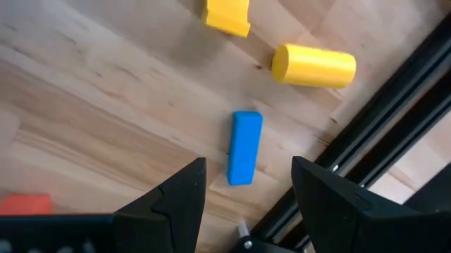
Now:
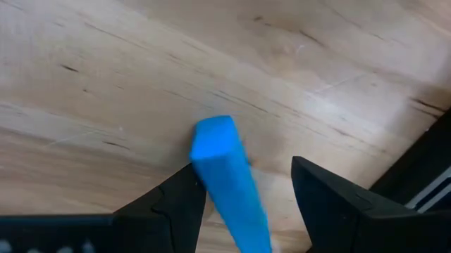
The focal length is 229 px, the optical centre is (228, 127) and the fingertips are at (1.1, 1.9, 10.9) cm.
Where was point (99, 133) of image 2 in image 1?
[171, 132]
